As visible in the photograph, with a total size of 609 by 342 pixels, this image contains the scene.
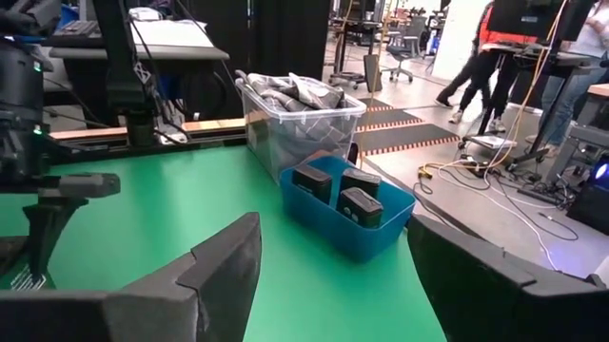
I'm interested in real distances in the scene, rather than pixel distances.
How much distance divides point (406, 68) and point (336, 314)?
18.971ft

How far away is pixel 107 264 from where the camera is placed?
1.252ft

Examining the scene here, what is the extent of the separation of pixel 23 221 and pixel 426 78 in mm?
5780

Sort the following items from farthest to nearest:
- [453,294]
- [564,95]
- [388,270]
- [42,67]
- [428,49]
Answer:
1. [428,49]
2. [564,95]
3. [388,270]
4. [42,67]
5. [453,294]

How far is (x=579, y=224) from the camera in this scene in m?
2.053

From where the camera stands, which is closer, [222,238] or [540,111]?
[222,238]

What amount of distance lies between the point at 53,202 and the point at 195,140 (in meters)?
0.427

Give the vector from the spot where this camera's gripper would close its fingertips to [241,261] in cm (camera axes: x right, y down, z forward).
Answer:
(-2.8, 0.5, -2.8)

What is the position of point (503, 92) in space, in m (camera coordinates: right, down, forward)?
(1.922, -0.795, 3.028)

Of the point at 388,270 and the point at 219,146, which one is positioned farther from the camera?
the point at 219,146

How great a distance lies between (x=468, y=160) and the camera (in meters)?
2.693

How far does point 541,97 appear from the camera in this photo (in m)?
2.678

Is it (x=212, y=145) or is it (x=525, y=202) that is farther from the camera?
(x=525, y=202)

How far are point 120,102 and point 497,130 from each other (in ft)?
11.396

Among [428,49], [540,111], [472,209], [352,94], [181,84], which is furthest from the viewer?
[428,49]

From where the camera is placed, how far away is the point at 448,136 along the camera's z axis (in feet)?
10.812

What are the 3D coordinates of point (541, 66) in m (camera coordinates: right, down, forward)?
(1.703, -0.777, 2.241)

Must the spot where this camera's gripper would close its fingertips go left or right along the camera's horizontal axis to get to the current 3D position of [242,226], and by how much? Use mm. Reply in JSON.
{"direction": "left", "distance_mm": 30}

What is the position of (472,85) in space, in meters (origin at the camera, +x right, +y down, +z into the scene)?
(1.798, -0.970, 3.383)

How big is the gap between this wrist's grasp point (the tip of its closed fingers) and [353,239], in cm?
31.2

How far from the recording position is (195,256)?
7.1 centimetres

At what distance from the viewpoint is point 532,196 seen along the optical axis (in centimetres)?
232.7

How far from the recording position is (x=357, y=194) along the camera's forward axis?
421 millimetres

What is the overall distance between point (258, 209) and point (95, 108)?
0.693 meters

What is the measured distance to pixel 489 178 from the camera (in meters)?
2.532

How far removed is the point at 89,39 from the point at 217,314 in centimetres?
101.4

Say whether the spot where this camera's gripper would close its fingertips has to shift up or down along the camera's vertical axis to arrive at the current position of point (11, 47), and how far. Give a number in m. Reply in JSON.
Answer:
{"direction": "up", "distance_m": 0.126}
